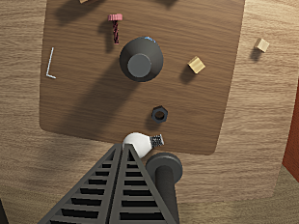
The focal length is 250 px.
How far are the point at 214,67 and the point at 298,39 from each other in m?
0.220

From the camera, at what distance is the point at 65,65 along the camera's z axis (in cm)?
51.2

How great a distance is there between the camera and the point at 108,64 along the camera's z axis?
51.1 centimetres

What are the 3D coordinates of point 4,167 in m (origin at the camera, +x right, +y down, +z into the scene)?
(-0.405, 0.166, 0.604)

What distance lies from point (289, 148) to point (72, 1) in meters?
0.812

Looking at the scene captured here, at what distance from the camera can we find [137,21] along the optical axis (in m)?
0.482

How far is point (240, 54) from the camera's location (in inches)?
19.72

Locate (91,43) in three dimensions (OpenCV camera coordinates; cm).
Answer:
(-12.1, -14.2, 49.7)

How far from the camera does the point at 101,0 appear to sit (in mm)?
467

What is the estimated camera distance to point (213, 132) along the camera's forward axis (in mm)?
559

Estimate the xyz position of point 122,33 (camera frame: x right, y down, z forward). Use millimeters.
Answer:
(-55, -162, 489)

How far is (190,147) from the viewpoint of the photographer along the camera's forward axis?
1.873 ft

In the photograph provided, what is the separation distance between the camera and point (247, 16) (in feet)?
1.553

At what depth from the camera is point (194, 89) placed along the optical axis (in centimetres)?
52.6

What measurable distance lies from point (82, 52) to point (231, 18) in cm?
32.8
